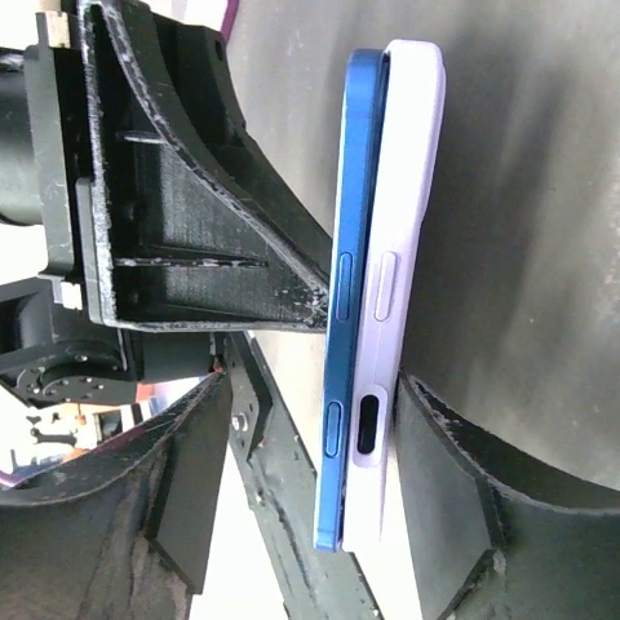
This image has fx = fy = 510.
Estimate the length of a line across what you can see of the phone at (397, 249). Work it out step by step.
Actual span ~ 13.0 cm
Endpoints: (369, 544), (418, 41)
Apparent span = sqrt((418 - 369)**2 + (544 - 41)**2) = 505 px
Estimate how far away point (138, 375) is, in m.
0.346
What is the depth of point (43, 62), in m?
0.144
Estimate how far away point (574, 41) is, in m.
0.118
